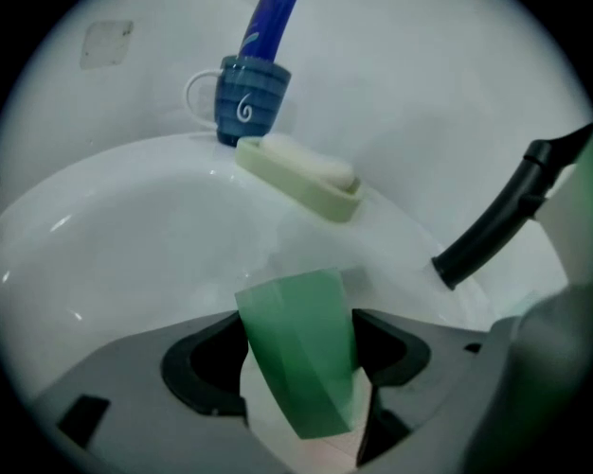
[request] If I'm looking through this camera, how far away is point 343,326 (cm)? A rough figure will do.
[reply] The camera is 6cm from point 343,326.
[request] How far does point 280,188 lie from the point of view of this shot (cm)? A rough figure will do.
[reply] Roughly 11cm from the viewpoint.
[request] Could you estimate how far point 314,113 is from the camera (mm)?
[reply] It's roughly 198mm from the lens.
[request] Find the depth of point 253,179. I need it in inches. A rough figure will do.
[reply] About 5in from the camera.
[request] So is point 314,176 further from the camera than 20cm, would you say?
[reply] no
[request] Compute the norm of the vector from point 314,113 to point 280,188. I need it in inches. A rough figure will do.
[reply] 8in or so.
